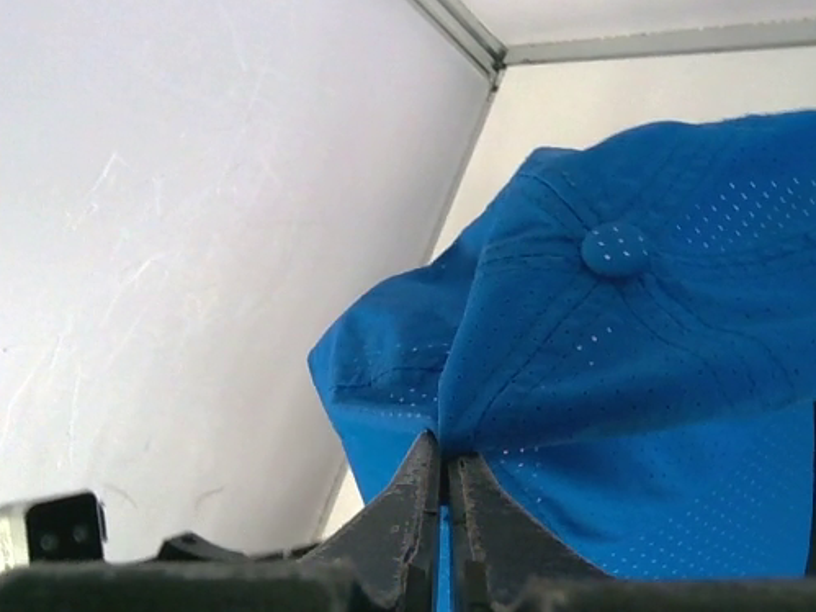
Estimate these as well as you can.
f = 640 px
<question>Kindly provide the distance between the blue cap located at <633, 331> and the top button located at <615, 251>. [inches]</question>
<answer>about 0.9 in</answer>
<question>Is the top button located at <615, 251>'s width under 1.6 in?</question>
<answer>yep</answer>
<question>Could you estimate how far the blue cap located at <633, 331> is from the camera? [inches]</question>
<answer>about 6.4 in</answer>
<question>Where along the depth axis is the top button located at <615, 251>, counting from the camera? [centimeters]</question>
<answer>about 16.7 cm</answer>
